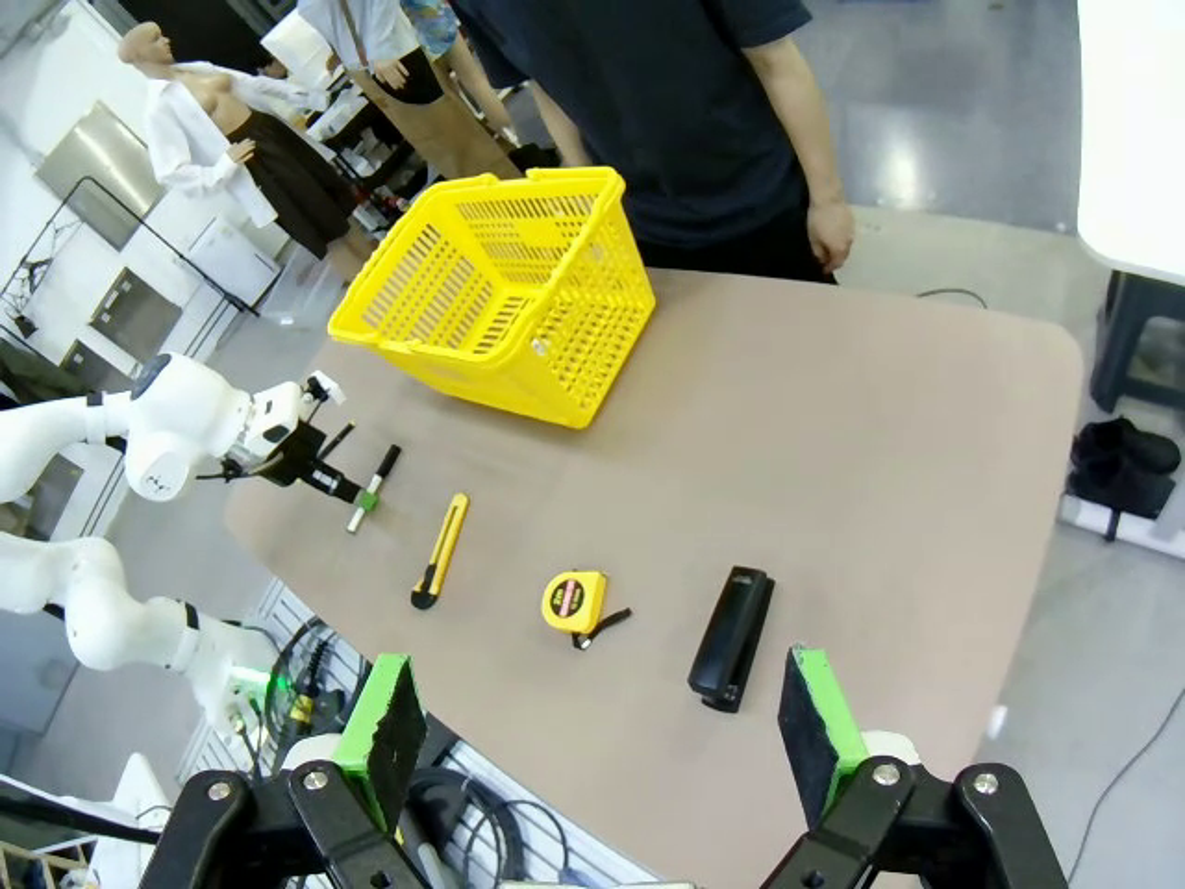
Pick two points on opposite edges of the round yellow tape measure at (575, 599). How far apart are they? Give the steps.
Actual span: about 6.8 cm
Edge pixels: (558, 574), (598, 630)
Apparent span = sqrt((598 - 558)^2 + (630 - 574)^2) = 69 px
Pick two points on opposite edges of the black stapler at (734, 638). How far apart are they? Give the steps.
Actual span: about 4.3 cm
Edge pixels: (705, 630), (755, 645)
Apparent span = sqrt((755 - 705)^2 + (645 - 630)^2) = 52 px
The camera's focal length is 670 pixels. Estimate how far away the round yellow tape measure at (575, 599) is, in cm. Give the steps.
Depth = focal length * actual span / apparent span = 670 * 6.8 / 69 = 66.0 cm
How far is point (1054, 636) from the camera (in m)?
1.096
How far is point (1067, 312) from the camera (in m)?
1.423
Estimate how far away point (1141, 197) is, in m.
0.541
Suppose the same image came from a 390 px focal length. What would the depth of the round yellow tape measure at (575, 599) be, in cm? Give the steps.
Depth = focal length * actual span / apparent span = 390 * 6.8 / 69 = 38.4 cm
